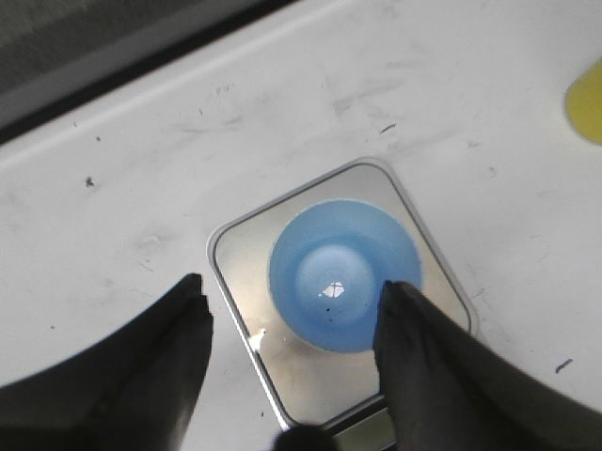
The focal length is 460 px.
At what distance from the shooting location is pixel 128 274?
344 millimetres

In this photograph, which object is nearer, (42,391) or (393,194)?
(42,391)

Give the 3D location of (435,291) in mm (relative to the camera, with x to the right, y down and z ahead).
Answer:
(87, 57, 301)

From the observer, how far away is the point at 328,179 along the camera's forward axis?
32.0cm

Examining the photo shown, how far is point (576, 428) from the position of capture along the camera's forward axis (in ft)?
0.207

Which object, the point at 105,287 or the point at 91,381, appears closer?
the point at 91,381

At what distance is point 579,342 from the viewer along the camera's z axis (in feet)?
1.076

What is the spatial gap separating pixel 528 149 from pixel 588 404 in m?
0.188

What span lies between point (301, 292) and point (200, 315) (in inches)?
7.32

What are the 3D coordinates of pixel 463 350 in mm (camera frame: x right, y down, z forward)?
(29, 26, 84)

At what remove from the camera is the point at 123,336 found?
8.6 cm

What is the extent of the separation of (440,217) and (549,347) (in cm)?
11.6

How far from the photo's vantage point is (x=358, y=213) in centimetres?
23.9

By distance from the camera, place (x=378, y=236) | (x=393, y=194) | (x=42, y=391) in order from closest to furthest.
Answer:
(x=42, y=391), (x=378, y=236), (x=393, y=194)

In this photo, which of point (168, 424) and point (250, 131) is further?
point (250, 131)

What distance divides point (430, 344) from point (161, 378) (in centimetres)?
5.2

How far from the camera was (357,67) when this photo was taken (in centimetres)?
38.5

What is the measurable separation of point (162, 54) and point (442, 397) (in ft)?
1.202

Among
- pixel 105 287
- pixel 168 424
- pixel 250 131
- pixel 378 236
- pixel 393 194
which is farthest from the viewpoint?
pixel 250 131

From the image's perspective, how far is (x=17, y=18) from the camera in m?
0.282

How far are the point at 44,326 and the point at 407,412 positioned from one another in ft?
1.038

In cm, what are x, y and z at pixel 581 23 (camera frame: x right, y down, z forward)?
(23.8, -15.4, 39.4)

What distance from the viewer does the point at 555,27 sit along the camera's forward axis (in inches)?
15.48
